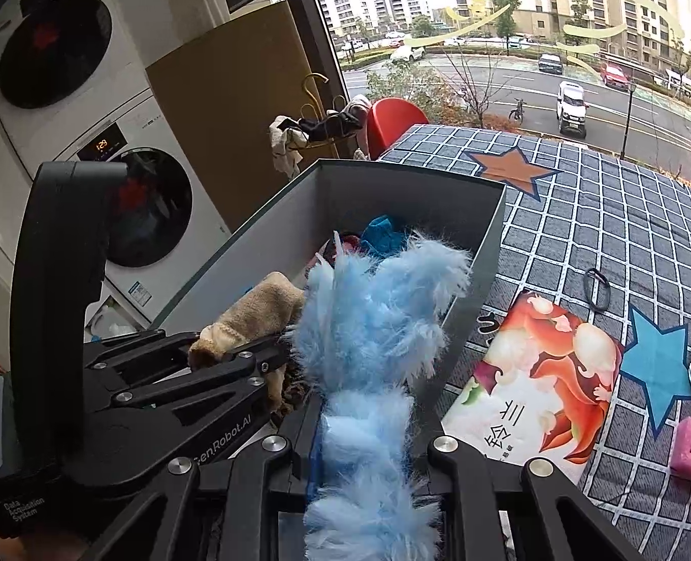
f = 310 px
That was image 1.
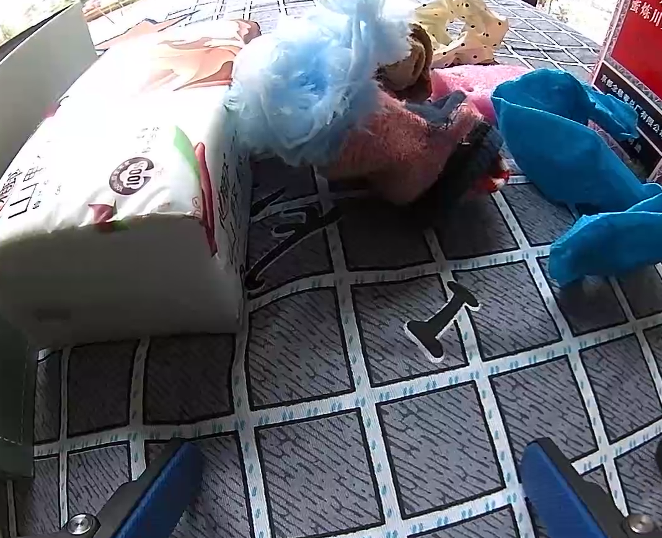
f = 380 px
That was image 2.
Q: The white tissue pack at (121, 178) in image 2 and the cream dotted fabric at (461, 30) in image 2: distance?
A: Just about 25.5cm.
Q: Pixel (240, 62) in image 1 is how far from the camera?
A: The camera is 90.0cm from pixel (240, 62) in image 1.
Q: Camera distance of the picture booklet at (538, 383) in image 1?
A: Somewhere near 14.1cm.
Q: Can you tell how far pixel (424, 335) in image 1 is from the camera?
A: It's about 10.1cm away.
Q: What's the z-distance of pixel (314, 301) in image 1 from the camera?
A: The depth is 11.7cm.
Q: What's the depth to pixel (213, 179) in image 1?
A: Its depth is about 123.6cm.
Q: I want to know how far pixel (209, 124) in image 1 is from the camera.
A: Somewhere near 105.8cm.
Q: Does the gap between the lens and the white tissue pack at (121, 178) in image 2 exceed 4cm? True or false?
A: true
